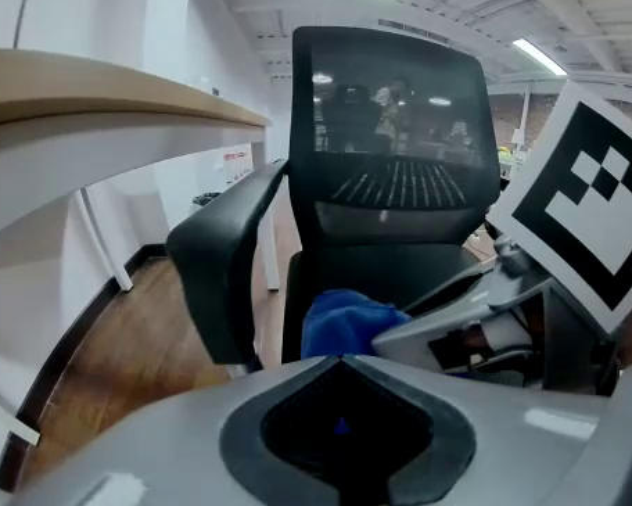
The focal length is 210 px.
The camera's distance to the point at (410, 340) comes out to 10.8 centimetres.
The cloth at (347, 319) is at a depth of 15.5 centimetres.
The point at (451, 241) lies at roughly 50.9 centimetres from the camera.
